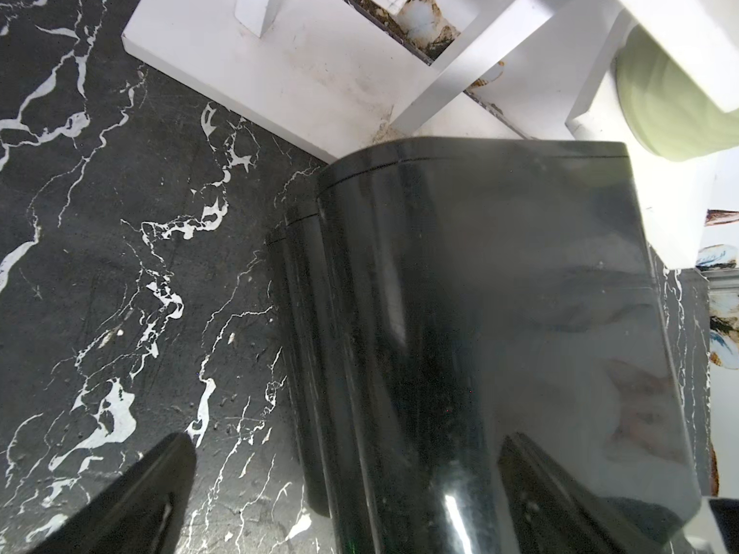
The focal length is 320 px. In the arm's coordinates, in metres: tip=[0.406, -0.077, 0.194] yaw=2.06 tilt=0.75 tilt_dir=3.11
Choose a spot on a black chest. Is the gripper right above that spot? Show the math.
Black chest: pixel (497, 286)
Going straight down, the gripper lands at: (250, 371)
Gap right in the image ≈ 0.062 m
Gap up in the image ≈ 0.048 m
Image right, in the arm's axes = (cos(yaw), sin(yaw)) = (cos(2.06), sin(2.06)) = (-0.470, 0.883)
Image up, in the arm's axes = (-sin(yaw), cos(yaw)) = (-0.883, -0.470)
Move = gap right × image right + gap up × image up = 0.062 × (-0.470, 0.883) + 0.048 × (-0.883, -0.470) = (-0.072, 0.032) m
New position = tip + move = (0.406, -0.077) + (-0.072, 0.032) = (0.334, -0.045) m
Length of the move = √((-0.072)² + 0.032²) = 0.079 m
Lined up (within 0.02 m)? 0.079 ≥ 0.02, so no
